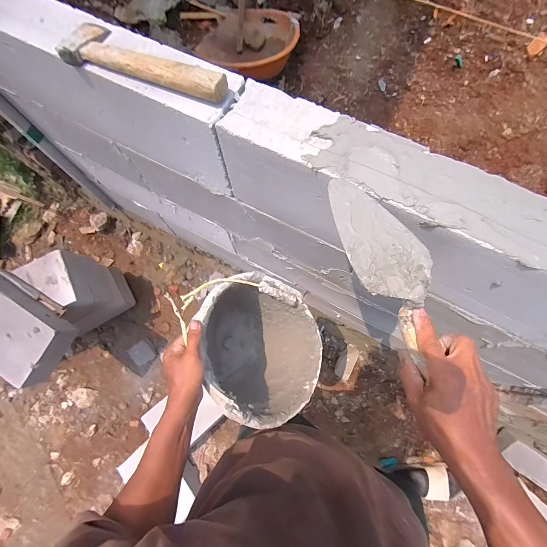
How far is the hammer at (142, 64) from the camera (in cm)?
43.1
